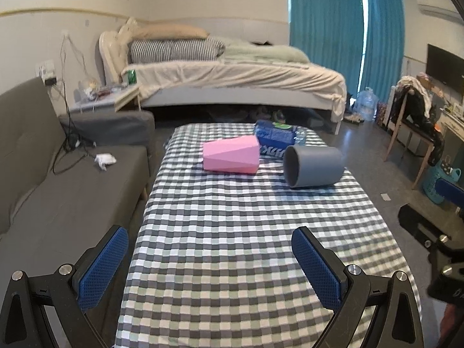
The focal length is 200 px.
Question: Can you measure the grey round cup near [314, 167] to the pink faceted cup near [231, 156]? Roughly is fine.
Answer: 138 millimetres.

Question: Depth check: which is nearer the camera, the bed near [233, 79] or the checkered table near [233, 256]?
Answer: The checkered table.

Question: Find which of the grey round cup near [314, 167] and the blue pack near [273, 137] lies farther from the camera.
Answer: The blue pack.

